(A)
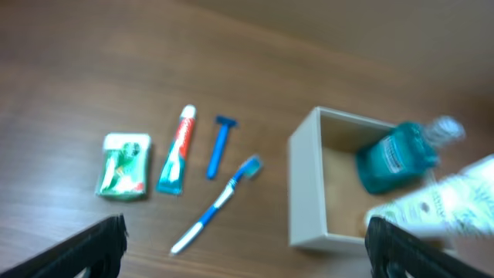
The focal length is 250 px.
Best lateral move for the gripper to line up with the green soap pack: left.
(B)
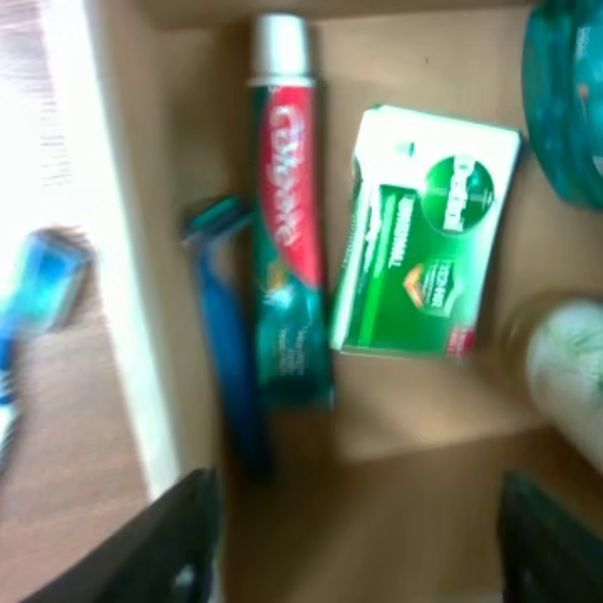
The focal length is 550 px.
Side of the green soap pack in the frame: right.
